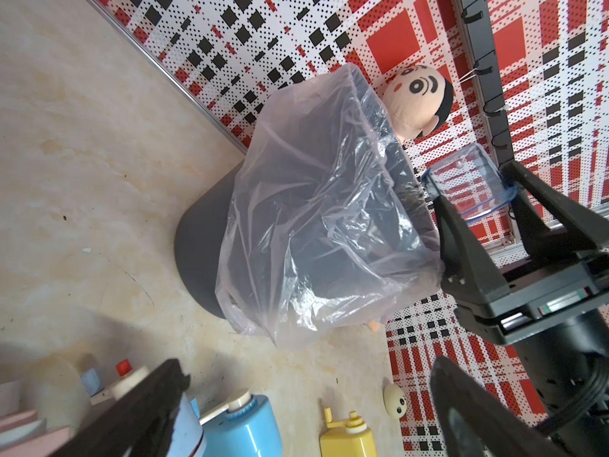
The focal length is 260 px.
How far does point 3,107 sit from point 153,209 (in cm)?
15.8

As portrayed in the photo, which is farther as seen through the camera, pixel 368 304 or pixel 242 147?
pixel 242 147

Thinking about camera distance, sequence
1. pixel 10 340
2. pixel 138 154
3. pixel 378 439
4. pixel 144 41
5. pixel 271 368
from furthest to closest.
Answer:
pixel 378 439 > pixel 144 41 > pixel 271 368 > pixel 138 154 > pixel 10 340

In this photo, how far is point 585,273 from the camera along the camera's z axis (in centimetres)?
16.3

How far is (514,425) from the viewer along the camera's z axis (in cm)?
6.3

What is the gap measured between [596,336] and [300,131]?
23.8cm

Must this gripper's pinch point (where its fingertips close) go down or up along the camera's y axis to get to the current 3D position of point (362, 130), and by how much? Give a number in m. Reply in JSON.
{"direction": "up", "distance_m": 0.115}

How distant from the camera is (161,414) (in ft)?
0.280

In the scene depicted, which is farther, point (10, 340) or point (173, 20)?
point (173, 20)

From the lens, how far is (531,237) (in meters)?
0.217

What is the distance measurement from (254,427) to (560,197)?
32.1 cm

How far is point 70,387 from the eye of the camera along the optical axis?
8.77 inches

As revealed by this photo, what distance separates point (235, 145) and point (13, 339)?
0.434m

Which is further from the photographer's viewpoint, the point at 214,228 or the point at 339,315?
the point at 214,228

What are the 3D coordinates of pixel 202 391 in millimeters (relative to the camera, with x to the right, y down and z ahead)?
(-123, 183, 310)

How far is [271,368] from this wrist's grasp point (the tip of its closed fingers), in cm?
35.5

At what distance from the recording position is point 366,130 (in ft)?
0.597

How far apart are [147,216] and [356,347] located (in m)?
0.548

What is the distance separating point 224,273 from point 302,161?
11.5cm

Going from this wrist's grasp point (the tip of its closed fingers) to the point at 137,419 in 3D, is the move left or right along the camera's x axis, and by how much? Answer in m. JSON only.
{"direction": "left", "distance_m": 0.048}

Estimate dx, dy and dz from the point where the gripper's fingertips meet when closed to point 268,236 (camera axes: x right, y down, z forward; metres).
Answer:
(-0.029, -0.044, 0.108)

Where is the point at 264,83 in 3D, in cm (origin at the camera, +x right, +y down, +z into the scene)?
(-7.9, -26.9, 50.8)

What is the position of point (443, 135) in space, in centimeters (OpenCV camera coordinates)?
(30.9, -19.5, 56.9)

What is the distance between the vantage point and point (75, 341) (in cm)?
23.6

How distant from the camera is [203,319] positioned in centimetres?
34.6

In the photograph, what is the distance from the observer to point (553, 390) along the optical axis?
7.03 inches

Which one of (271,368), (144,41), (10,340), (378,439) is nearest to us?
(10,340)
